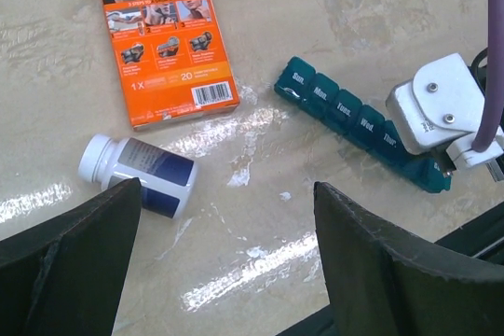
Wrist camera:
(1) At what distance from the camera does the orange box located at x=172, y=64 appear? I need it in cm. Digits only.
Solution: 33
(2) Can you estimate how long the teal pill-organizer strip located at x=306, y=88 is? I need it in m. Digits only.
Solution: 0.20
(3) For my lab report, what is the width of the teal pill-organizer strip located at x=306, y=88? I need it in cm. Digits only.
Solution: 4
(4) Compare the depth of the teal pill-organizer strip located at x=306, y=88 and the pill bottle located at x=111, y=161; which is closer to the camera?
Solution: pill bottle
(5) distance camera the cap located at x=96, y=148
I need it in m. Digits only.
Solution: 0.28
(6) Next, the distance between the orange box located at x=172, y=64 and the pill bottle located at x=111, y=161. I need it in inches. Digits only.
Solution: 4
